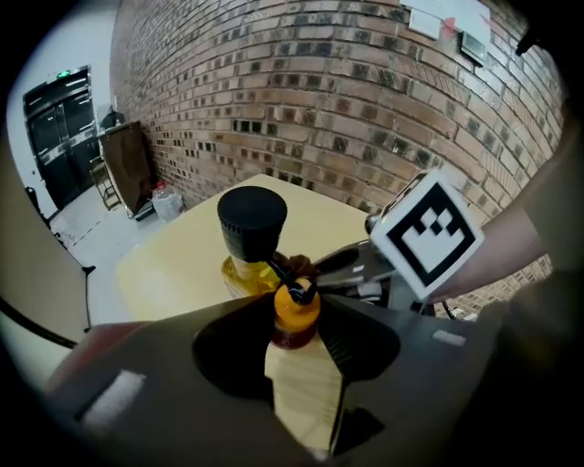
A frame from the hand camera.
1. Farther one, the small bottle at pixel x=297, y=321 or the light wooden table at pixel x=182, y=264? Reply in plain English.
Given the small bottle at pixel x=297, y=321 and the light wooden table at pixel x=182, y=264, the farther one from the lens is the light wooden table.
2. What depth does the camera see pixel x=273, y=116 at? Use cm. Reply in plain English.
From the viewpoint of this photo, pixel x=273, y=116 is 41.5 centimeters away.
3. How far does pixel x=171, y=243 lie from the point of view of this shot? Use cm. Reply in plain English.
Pixel x=171, y=243 is at a depth of 25.3 centimeters.
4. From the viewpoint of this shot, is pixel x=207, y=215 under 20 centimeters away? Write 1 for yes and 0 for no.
0
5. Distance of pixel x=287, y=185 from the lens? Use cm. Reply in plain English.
The depth of pixel x=287, y=185 is 53.4 centimeters.
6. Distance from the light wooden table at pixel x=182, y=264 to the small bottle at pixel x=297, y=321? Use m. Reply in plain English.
The distance from the small bottle at pixel x=297, y=321 to the light wooden table at pixel x=182, y=264 is 0.269 meters.
